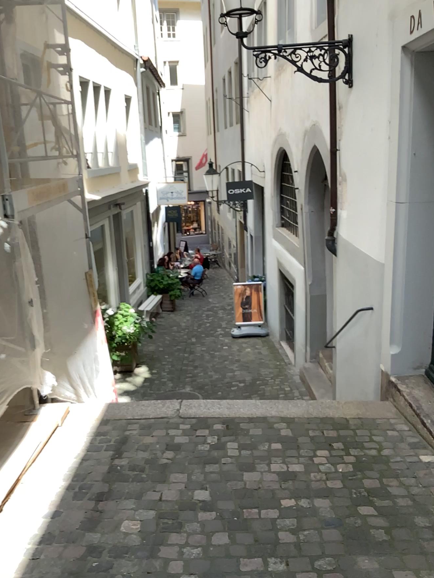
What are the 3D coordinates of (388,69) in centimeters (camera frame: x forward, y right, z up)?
(381, 123, 157)

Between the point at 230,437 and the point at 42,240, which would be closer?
the point at 230,437

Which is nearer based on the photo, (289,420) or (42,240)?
(289,420)

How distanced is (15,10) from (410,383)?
4001 millimetres

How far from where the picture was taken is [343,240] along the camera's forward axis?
16.2 ft

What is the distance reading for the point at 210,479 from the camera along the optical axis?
3.00 metres

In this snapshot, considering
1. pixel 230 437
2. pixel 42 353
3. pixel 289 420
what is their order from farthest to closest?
1. pixel 42 353
2. pixel 289 420
3. pixel 230 437

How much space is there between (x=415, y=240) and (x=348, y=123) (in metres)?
1.45

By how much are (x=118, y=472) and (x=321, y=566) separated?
137cm

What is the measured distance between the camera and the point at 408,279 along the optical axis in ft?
12.8

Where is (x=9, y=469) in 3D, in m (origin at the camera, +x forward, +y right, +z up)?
(3.15, -1.24, -1.09)

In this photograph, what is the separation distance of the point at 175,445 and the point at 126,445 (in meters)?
0.33

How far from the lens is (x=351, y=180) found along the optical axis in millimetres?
4739

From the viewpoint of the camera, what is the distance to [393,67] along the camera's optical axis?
12.2 feet

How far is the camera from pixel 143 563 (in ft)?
7.39

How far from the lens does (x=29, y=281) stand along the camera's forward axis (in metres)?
3.90

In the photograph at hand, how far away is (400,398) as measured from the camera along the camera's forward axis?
3.96m

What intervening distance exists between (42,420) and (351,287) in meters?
2.90

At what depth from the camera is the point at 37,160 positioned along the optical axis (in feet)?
14.2

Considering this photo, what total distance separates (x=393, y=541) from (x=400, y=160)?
2512 millimetres

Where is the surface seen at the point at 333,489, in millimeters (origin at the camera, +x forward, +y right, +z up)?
(2828, 625, -1074)

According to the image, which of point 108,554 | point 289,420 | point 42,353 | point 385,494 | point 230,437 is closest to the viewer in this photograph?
point 108,554
